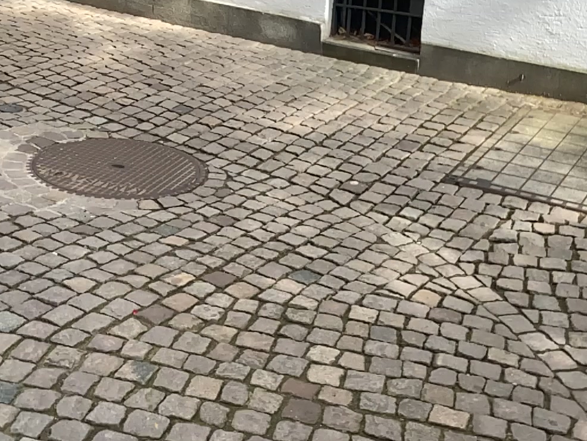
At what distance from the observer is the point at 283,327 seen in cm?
283

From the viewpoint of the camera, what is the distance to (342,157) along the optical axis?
4.23 meters

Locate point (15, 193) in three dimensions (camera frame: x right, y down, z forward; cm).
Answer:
(-104, -10, 360)

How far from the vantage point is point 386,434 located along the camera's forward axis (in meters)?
2.38

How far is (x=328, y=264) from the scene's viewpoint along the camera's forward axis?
3.26 meters

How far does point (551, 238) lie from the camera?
355 centimetres

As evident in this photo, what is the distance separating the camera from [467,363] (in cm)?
272

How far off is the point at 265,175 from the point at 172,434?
183cm

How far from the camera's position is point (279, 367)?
262 cm

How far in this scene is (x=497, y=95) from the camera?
4.94 meters

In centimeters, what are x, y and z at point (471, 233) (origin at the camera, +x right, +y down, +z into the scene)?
(67, 5, 356)

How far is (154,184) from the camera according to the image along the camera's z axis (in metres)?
3.82

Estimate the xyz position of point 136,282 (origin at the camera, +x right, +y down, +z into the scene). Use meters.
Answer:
(-0.49, 0.20, 3.01)
